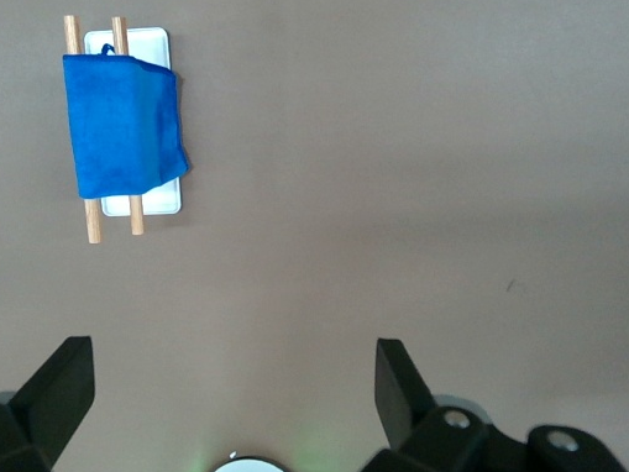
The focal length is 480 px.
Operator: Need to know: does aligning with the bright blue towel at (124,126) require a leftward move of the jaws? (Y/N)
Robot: Y
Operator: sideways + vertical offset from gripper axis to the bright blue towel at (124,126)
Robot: It's 5.6 in left and 3.8 in up in the gripper's frame.
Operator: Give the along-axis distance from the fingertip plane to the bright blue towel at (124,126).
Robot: About 14.2 in, forward only.
